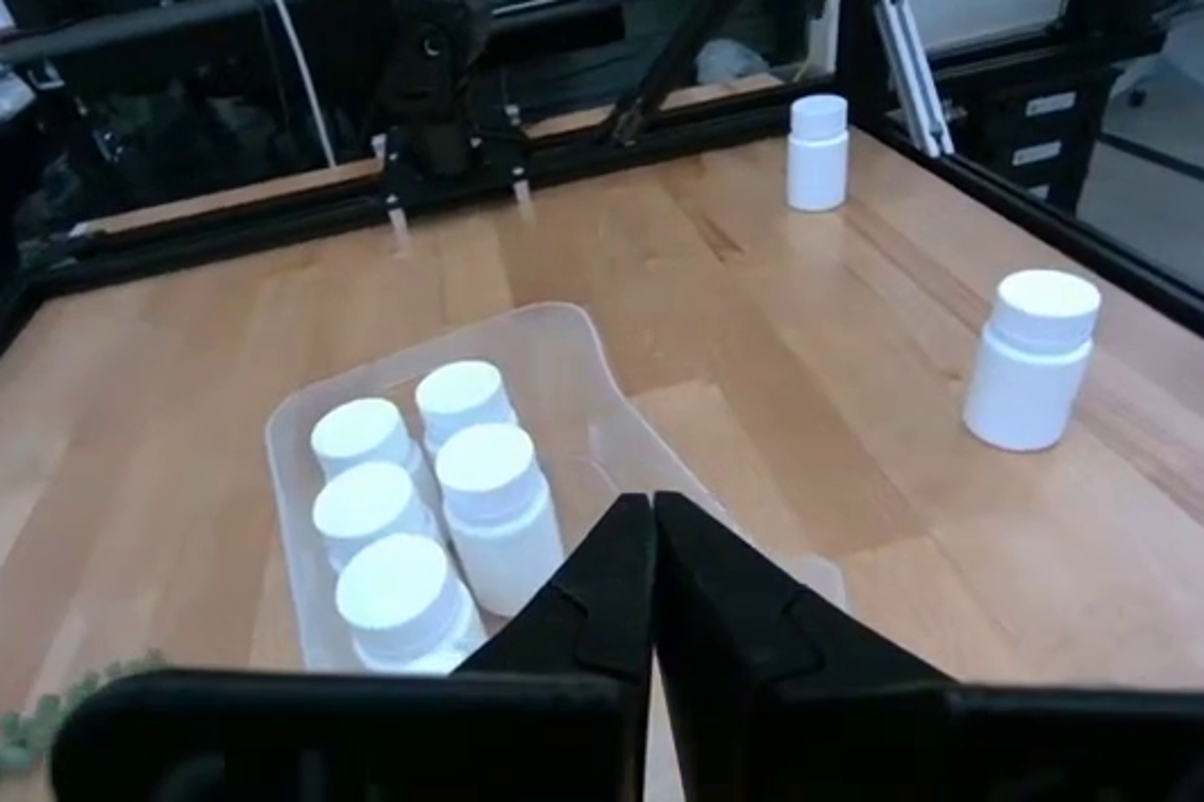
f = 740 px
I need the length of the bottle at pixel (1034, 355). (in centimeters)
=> 7.7
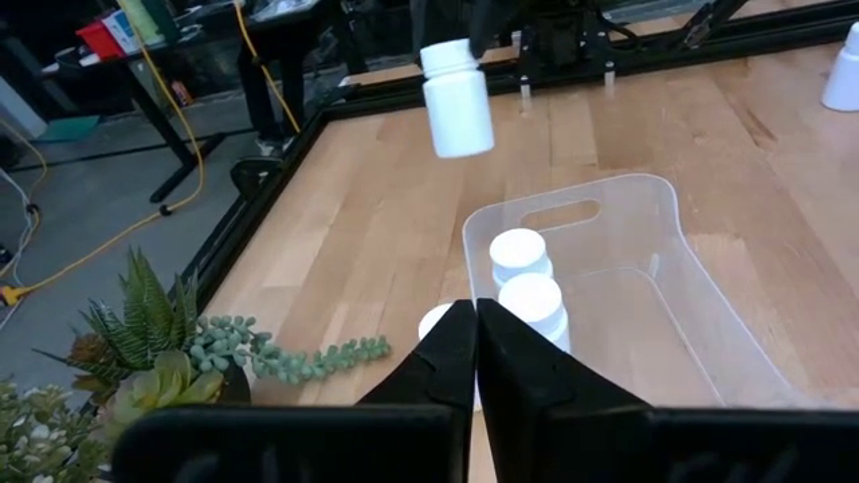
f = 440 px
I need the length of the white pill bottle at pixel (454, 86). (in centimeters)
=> 7.1
